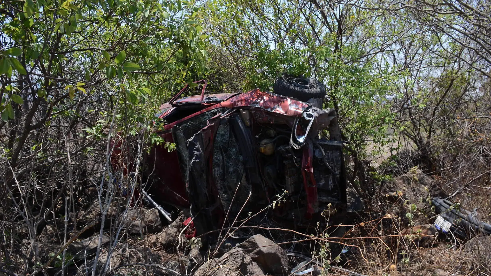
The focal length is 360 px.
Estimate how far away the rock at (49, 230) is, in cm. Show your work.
Endpoints: (42, 230), (56, 230)
True span ≈ 18.4 cm
Apparent span = 56 - 42 = 14 px
Distance = focal length · true span / apparent span = 360 · 18.4 / 14 = 473.1 cm
